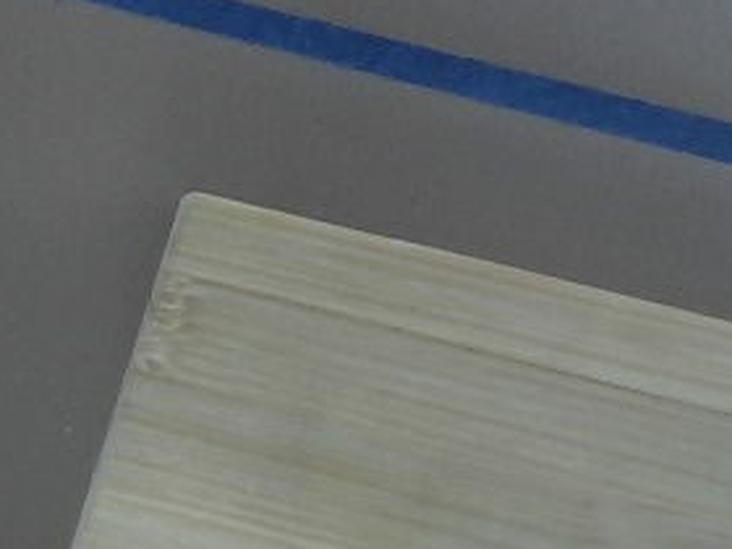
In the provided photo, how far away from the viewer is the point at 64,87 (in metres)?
0.31

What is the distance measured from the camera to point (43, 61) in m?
0.31

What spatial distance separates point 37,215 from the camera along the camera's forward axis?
11.87 inches

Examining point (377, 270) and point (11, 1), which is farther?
point (11, 1)

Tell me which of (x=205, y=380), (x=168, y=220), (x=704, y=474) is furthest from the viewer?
(x=168, y=220)

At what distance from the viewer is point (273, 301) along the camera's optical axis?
27.3 cm

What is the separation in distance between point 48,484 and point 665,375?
14.3cm

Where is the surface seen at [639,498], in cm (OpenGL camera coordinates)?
(5.8, -4.8, -25.4)

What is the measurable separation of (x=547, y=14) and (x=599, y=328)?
8.1 cm

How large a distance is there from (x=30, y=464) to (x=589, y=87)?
158 mm

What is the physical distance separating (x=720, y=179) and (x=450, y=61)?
7.1 centimetres

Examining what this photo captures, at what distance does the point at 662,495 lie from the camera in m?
0.25

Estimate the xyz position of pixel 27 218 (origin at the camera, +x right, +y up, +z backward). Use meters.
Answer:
(-0.080, 0.014, -0.302)

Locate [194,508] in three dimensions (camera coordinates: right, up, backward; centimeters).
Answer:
(-3.6, -5.0, -26.9)

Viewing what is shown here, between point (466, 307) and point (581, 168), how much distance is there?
0.151 feet

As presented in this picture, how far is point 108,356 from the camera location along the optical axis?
0.29 meters

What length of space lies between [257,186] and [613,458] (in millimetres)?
106

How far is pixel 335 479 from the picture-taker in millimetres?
265

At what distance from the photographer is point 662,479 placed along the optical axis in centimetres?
25.4

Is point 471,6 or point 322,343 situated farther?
point 471,6

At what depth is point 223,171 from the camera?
0.972 ft

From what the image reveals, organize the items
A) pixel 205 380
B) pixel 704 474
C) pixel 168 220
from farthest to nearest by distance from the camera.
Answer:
pixel 168 220 → pixel 205 380 → pixel 704 474
